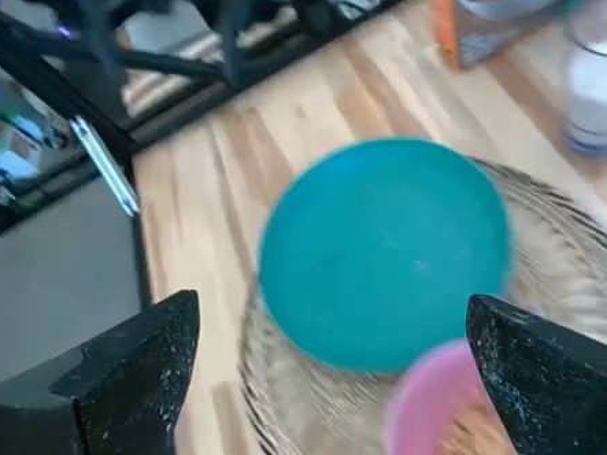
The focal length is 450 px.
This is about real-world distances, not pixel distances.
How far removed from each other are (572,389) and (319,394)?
1.269ft

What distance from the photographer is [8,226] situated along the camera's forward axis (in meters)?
0.753

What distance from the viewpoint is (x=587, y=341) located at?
79 mm

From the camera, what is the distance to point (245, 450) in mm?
441

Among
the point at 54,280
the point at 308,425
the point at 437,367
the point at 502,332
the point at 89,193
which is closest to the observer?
the point at 502,332

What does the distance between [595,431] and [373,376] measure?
1.217 ft

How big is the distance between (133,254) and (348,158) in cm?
33.9

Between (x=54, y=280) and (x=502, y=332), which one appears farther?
(x=54, y=280)

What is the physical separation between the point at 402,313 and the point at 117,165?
511mm

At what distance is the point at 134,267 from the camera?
2.019 ft

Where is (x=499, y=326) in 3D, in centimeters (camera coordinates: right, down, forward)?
(4.2, 2.1, 9.5)

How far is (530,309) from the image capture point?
0.400m

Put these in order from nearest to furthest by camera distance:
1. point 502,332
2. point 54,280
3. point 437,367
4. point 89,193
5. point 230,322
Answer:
1. point 502,332
2. point 437,367
3. point 230,322
4. point 89,193
5. point 54,280

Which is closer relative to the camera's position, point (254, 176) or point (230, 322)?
point (230, 322)

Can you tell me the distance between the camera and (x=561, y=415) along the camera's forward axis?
0.077 meters

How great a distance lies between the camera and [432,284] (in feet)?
1.420

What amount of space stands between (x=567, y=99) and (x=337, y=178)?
0.782 feet

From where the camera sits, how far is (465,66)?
0.550 m

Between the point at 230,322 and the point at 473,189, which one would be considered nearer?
the point at 473,189

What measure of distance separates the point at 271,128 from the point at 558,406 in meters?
0.593

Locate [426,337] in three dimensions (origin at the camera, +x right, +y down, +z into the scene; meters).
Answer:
(0.113, 0.101, 0.406)

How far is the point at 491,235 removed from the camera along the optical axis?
0.425 m

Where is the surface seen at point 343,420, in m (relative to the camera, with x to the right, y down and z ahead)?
(0.037, 0.183, 0.416)
